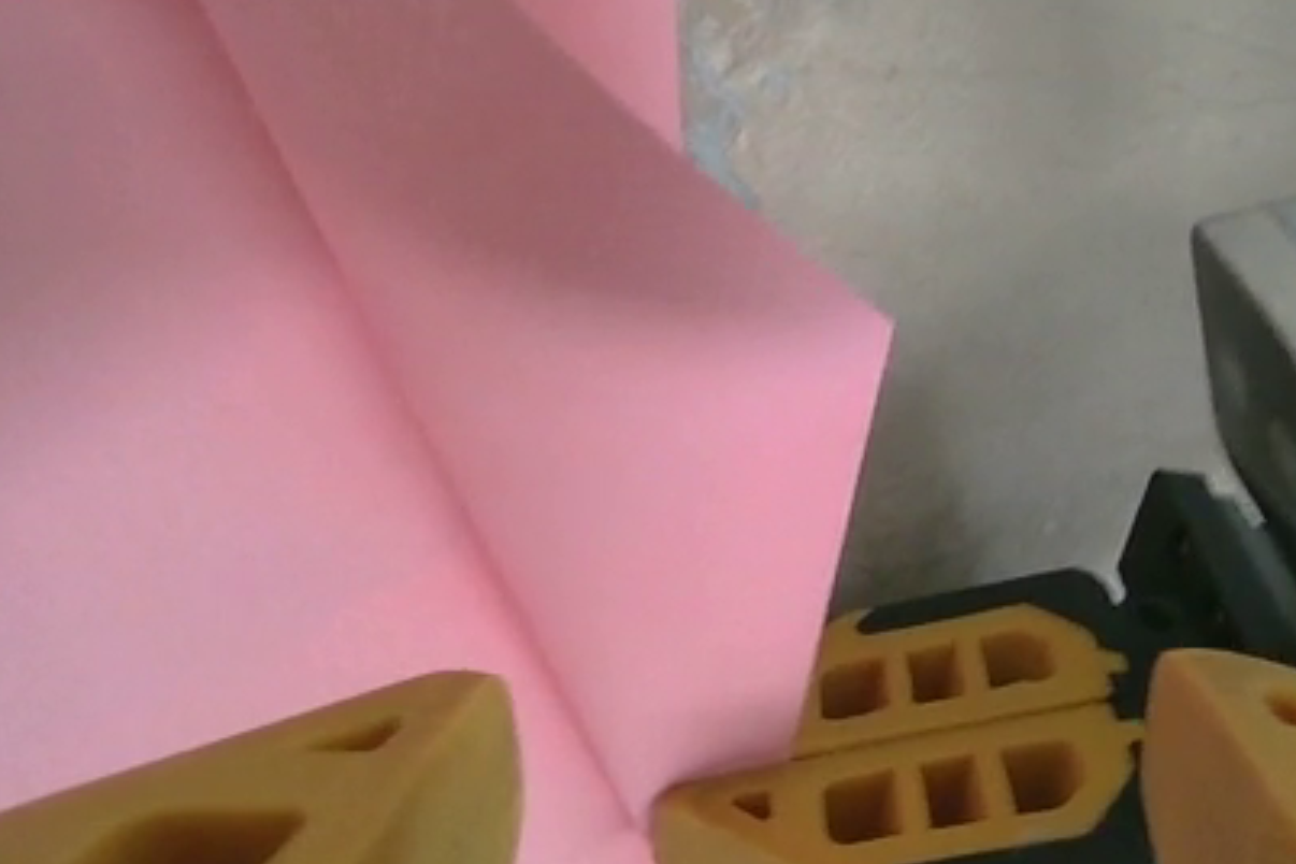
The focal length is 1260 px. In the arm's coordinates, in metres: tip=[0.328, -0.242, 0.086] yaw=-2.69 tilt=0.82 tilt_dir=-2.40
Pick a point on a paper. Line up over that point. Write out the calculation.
Paper: at (282, 317)
Going straight down, the gripper lands at: (386, 455)
Error right in the image ~ -0.011 m
Error up in the image ~ 0.019 m
Image right, in the arm's axes = (cos(yaw), sin(yaw)) = (cos(-2.69), sin(-2.69)) = (-0.900, -0.436)
Image up, in the arm's axes = (-sin(yaw), cos(yaw)) = (0.436, -0.900)
Move = error right * image right + error up * image up = -0.011 * (-0.900, -0.436) + 0.019 * (0.436, -0.900) = (0.018, -0.012) m
Target = tip + move = (0.328, -0.242) + (0.018, -0.012) = (0.346, -0.254) m
Length of the move = sqrt(0.018**2 + (-0.012)**2) = 0.022 m
Lined up before moving (within 0.02 m)? 0.022 >= 0.02, so no
